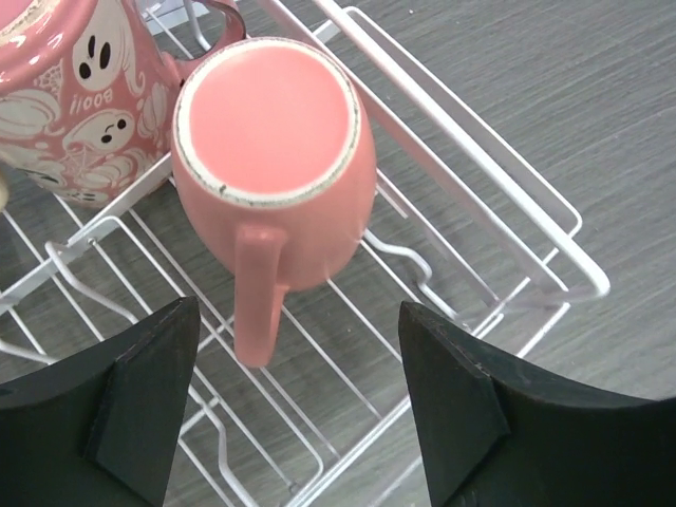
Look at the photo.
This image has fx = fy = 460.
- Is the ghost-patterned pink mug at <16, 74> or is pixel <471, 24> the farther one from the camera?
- pixel <471, 24>
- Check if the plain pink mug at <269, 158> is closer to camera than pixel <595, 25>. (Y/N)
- Y
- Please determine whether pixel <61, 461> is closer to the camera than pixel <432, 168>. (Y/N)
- Y
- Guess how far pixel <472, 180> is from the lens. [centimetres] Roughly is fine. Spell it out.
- thirty centimetres
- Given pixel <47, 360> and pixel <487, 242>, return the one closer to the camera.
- pixel <47, 360>
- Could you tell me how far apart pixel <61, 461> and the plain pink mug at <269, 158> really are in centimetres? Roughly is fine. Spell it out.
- eight centimetres
